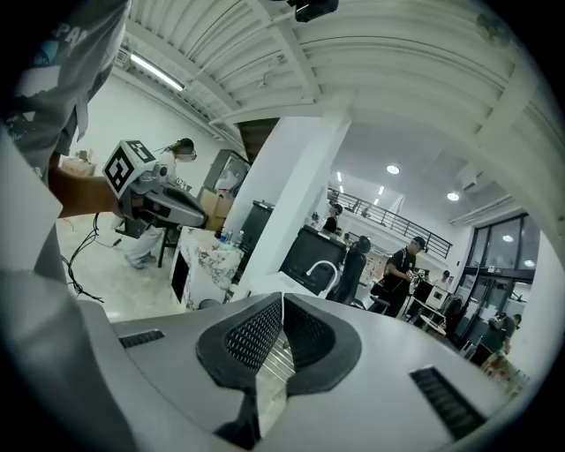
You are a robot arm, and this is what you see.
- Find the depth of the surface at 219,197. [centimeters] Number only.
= 162.8
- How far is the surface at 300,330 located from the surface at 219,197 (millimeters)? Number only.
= 1820
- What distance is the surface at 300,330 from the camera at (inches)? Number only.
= 3.3
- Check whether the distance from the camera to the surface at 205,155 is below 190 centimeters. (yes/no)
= No
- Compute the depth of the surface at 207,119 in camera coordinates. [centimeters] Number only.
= 254.6
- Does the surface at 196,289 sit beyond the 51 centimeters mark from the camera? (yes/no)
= Yes
